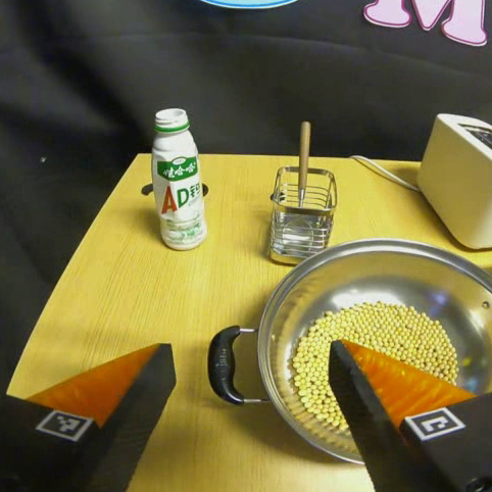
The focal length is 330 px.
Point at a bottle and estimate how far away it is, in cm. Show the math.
Pixel: (178, 184)
Edge pixels: (152, 183), (200, 176)
Size in pixels = √((200 - 152)² + (183 - 176)²) = 49 px
Actual size ≈ 5.6 cm
Depth = focal length × actual size / size in pixels = 330 × 5.6 / 49 = 37.7 cm
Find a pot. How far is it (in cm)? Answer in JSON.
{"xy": [394, 337], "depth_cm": 29.3}
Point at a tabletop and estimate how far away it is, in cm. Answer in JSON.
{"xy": [128, 285], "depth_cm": 35.8}
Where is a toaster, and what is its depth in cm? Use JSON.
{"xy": [480, 178], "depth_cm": 39.4}
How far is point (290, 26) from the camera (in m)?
0.584
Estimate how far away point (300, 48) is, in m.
0.617
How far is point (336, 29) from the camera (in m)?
0.594
